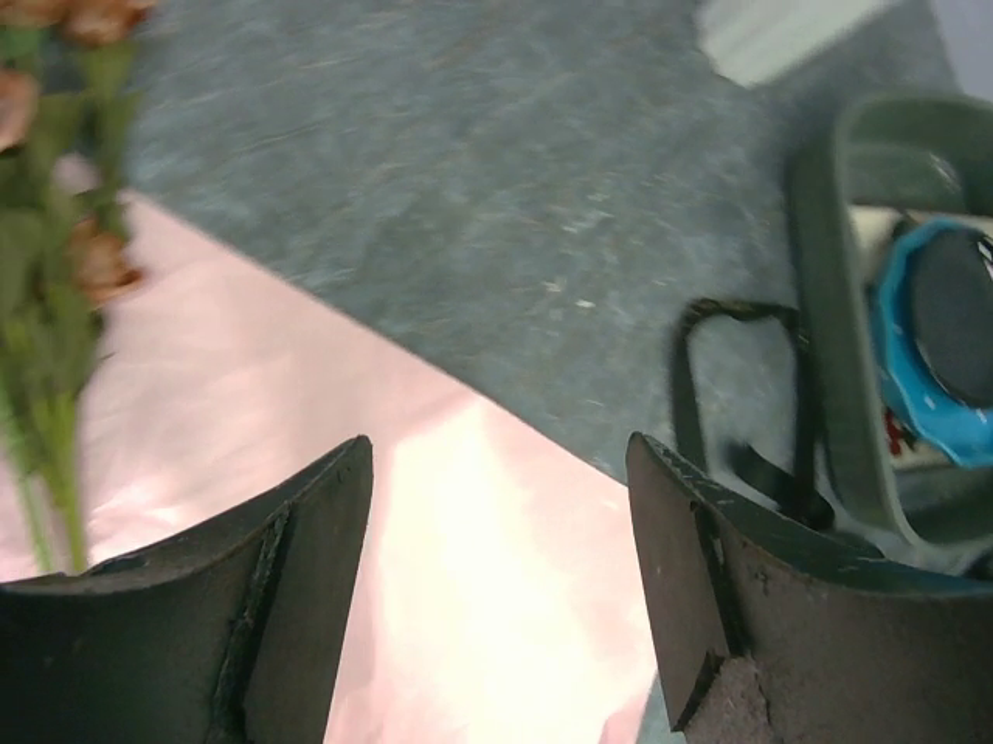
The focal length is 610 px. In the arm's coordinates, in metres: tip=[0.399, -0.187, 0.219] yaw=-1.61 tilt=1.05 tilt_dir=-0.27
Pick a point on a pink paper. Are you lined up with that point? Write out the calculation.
Pink paper: pixel (498, 623)
Where the gripper would land if it went straight down: (363, 448)
Gap right in the picture ≈ 0.083 m
Gap up in the picture ≈ -0.105 m
Picture right, in the arm's axes = (cos(yaw), sin(yaw)) = (cos(-1.61), sin(-1.61)) = (-0.039, -0.999)
Picture up, in the arm's axes = (-sin(yaw), cos(yaw)) = (0.999, -0.039)
Move = gap right × picture right + gap up × picture up = 0.083 × (-0.039, -0.999) + (-0.105) × (0.999, -0.039) = (-0.108, -0.079) m
Target = tip + move = (0.399, -0.187) + (-0.108, -0.079) = (0.291, -0.266) m
Length of the move = √((-0.108)² + (-0.079)²) = 0.134 m
Lined up (within 0.02 m)? 0.134 ≥ 0.02, so no
